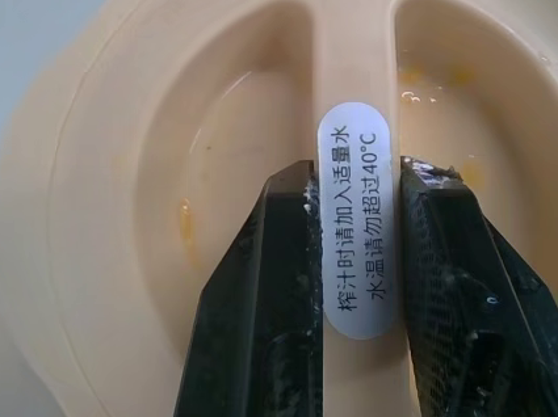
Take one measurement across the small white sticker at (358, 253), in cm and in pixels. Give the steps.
Physical span ≈ 4.1 cm
Edges: (353, 102), (361, 338)
Span in the image = √((361 − 353)² + (338 − 102)²) = 236 px
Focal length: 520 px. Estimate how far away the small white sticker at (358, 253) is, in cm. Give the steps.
Depth = focal length × physical span ÷ span in the image = 520 × 4.1 ÷ 236 = 9.0 cm
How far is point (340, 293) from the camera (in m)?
0.087
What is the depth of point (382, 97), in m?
0.096
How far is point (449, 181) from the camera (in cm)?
8.4
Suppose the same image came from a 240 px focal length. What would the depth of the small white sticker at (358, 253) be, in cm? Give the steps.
Depth = focal length × physical span ÷ span in the image = 240 × 4.1 ÷ 236 = 4.2 cm
